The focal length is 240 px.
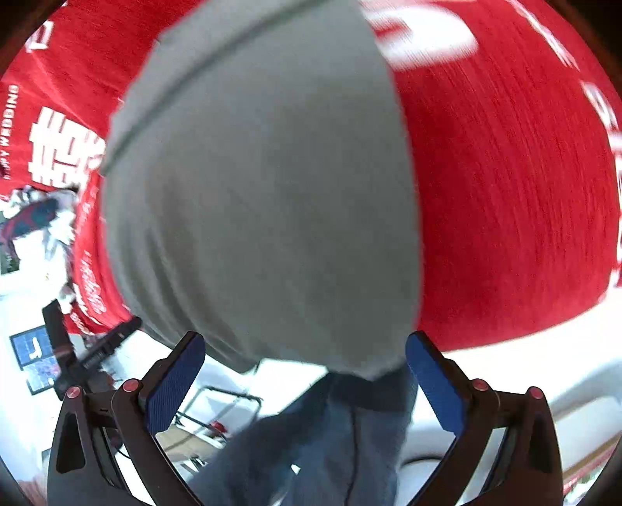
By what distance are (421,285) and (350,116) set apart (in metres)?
0.103

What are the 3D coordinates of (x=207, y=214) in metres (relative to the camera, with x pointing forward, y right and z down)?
(0.162, -0.072, -0.037)

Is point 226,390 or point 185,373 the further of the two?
point 226,390

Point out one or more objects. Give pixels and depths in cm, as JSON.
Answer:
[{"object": "red cloth", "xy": [505, 194], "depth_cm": 9.2}]

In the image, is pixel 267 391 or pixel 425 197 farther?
pixel 267 391

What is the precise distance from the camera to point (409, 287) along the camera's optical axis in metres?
0.126

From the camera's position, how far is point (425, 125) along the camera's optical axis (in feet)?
0.323

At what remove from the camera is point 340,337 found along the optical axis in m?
0.161

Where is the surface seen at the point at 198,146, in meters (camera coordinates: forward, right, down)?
(0.148, -0.079, -0.087)

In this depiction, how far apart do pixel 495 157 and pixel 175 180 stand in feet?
0.723

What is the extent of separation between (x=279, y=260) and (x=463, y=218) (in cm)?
11.4

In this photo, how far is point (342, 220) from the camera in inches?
4.96

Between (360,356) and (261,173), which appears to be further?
(360,356)

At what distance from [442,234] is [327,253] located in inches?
2.69

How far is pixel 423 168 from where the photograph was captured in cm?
11.1

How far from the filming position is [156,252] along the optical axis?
20.2 cm

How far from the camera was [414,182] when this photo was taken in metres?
0.108

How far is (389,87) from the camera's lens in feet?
0.306
